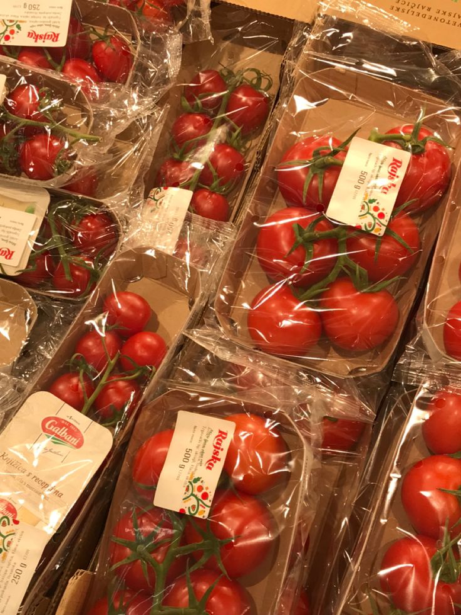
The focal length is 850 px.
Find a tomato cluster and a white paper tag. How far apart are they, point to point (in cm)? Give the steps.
Tomato cluster: pixel (337, 254), depth ≈ 55.7 cm
White paper tag: pixel (193, 464), depth ≈ 49.6 cm
Difference across the image ≈ 15.7 cm
Depth difference = 55.7 - 49.6 = 6.1 cm
Straight-line distance = √(difference across the image² + depth difference²) = √(15.7² + 6.1²) = 16.8 cm
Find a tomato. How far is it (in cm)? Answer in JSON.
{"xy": [235, 528], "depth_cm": 48.7}
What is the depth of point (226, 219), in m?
0.660
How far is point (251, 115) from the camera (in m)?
0.673
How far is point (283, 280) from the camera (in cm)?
56.5
